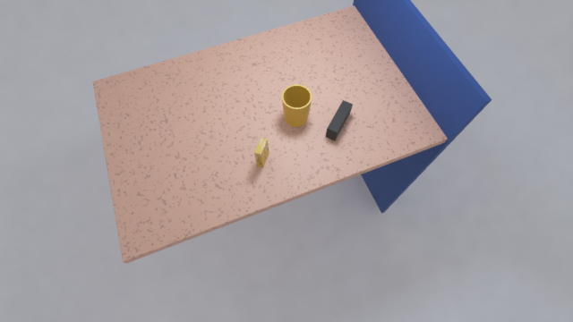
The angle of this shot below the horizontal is 65°.
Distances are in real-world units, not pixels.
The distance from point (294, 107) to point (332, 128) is 15.1 cm.
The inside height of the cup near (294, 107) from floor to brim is 11.6 cm.
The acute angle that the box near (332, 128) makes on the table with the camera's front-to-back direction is 29°.
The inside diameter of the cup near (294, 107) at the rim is 9.0 cm.
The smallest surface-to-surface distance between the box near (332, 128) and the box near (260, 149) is 20.8 cm.
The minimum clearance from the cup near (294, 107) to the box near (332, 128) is 8.3 cm.
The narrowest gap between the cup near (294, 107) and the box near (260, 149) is 12.9 cm.
